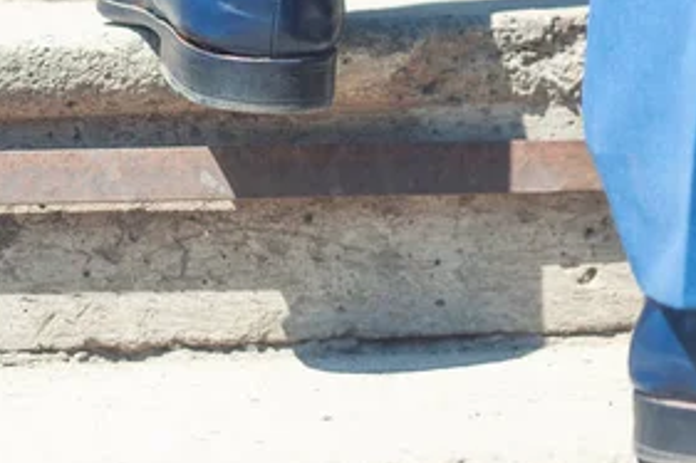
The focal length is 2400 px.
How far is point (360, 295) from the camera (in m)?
1.294
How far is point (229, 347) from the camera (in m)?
1.301
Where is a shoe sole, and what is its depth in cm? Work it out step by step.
Pixel: (231, 70)
Edge pixels: (97, 8), (330, 102)
Apparent span = √((330 − 97)² + (102 − 8)²) = 251 px
Physical span ≈ 12.5 cm
Distance = focal length × physical span / apparent span = 2400 × 12.5 / 251 = 119.5 cm
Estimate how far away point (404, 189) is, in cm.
127.0
